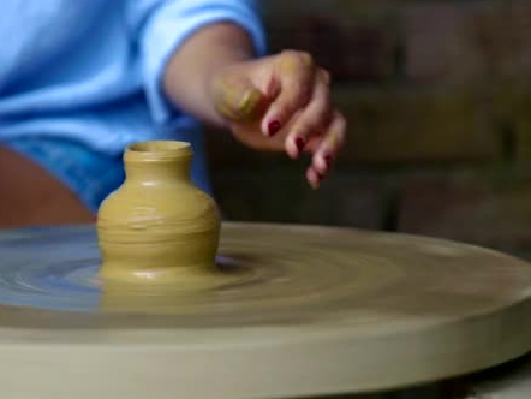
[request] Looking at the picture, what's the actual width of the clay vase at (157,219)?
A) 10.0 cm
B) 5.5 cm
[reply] A) 10.0 cm
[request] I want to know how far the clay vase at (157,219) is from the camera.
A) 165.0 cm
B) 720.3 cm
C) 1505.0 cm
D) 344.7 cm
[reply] A) 165.0 cm
